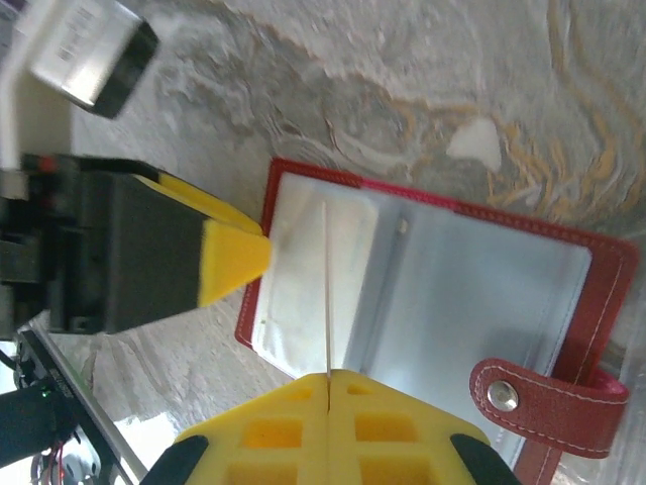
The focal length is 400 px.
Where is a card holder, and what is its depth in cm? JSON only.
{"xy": [449, 287], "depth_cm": 15.0}
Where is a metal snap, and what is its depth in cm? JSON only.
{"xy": [501, 394], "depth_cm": 12.7}
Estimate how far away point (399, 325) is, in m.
0.163
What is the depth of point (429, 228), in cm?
15.4
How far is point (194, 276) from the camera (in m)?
0.151
